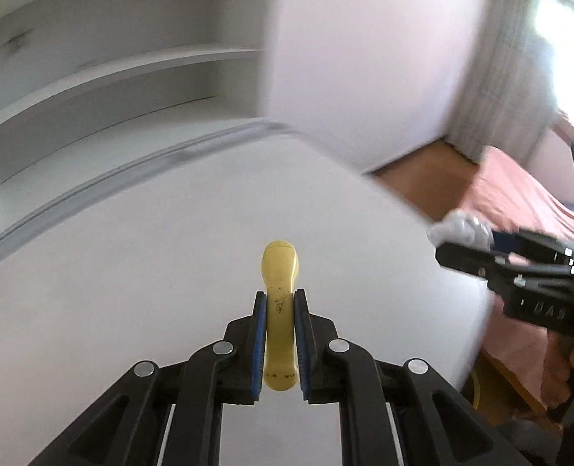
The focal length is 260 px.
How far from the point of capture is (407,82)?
3.520 ft

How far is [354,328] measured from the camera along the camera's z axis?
0.185m

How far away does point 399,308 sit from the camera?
203 mm

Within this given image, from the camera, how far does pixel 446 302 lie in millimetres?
214

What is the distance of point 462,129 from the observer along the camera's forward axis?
86.11 inches

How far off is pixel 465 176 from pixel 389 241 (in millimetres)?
2476

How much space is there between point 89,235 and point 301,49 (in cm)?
67.5

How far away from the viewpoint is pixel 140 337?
0.490 feet

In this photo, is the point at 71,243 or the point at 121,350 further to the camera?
the point at 71,243

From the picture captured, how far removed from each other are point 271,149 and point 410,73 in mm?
1204

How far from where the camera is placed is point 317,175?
1.024ft

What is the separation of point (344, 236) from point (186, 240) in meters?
0.150

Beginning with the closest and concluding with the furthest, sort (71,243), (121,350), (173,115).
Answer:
(121,350) < (71,243) < (173,115)

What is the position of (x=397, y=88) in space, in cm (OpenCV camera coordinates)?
(55.9, -72.5, 104.3)

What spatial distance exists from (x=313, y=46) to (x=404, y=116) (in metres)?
0.962

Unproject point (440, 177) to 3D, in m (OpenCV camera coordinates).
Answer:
(1.303, -0.468, 1.839)

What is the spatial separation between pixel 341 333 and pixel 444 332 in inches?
4.22

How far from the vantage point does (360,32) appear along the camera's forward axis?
2.100 feet

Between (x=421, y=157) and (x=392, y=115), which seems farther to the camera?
(x=421, y=157)

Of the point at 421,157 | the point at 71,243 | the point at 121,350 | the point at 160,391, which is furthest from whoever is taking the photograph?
the point at 421,157

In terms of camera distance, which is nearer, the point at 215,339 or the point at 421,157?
the point at 215,339

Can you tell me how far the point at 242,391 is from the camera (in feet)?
0.207

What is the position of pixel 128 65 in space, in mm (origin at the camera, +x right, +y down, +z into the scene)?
(-191, -207, 217)
